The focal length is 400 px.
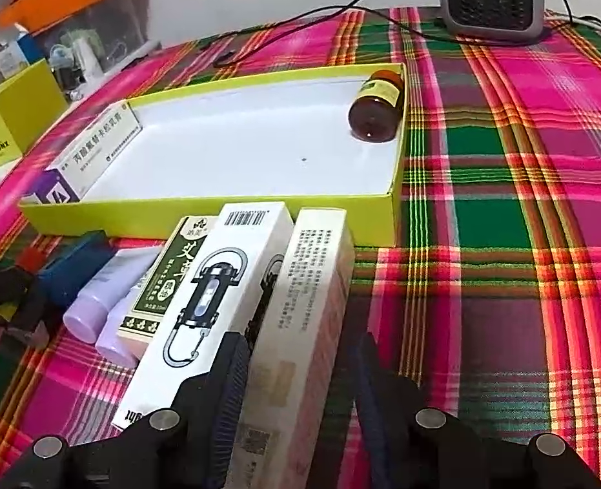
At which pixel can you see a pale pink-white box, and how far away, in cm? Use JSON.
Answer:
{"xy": [299, 345], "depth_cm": 12.8}

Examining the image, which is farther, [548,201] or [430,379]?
[548,201]

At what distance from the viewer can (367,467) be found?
12.3 cm

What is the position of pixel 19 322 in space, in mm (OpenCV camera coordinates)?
(-161, 45, 185)

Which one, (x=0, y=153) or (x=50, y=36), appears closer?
(x=0, y=153)

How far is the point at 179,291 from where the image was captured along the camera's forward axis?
146 millimetres

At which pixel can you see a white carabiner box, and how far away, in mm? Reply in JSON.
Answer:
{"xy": [203, 307], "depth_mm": 138}

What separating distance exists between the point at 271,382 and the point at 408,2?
2.451ft

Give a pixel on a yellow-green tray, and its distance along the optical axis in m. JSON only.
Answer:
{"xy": [203, 210], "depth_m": 0.204}

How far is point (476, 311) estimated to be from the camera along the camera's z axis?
0.156 meters

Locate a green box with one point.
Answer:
[164, 287]

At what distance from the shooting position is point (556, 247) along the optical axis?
6.55 inches

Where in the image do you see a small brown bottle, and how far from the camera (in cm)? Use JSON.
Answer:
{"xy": [377, 106], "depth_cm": 23.4}

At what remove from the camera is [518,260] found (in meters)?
0.168

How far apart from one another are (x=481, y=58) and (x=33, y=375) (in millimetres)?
442

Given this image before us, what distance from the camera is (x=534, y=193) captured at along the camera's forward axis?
19.4cm

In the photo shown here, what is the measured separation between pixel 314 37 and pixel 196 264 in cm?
41.1

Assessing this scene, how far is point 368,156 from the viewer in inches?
9.60

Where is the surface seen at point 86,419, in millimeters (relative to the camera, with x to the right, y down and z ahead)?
(-103, 84, 158)

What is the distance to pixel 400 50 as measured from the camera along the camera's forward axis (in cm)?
37.3

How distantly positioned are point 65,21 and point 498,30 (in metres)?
0.718

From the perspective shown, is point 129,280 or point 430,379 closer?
point 430,379
